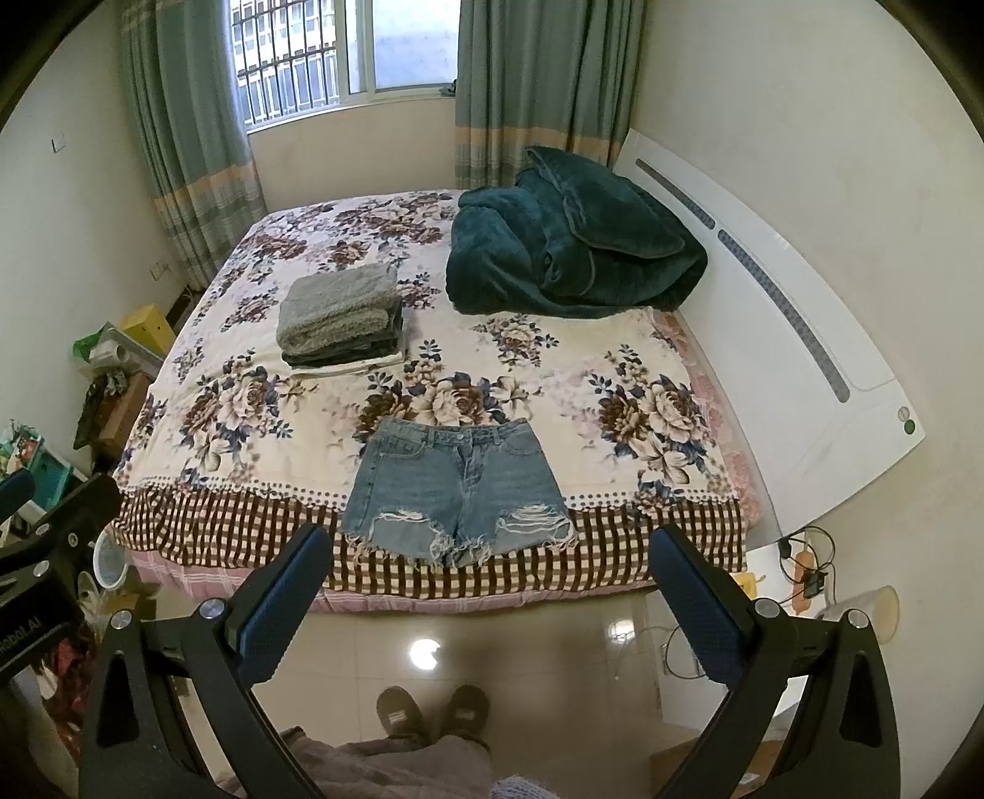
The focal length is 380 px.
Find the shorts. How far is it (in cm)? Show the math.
Pixel: (435, 495)
Endpoints: (352, 489), (561, 494)
Size in the image = sqrt((561 - 352)**2 + (494 - 489)**2) = 209 px
Physical size ~ 46.7 cm
Distance = focal length * physical size / size in the image = 380 * 46.7 / 209 = 84.9 cm
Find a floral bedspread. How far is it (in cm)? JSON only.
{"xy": [609, 403], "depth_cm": 99.0}
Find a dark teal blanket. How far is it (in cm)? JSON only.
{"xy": [575, 240], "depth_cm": 103.5}
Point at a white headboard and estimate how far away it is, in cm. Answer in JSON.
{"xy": [807, 384], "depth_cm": 73.1}
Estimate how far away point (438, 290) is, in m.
1.229
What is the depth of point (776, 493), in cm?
82.8
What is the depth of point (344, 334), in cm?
85.3
